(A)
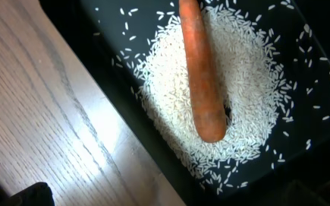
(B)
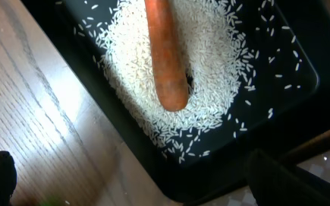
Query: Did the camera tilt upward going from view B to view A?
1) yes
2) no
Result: 1)
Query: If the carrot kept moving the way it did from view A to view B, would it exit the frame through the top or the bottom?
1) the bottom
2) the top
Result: 2)
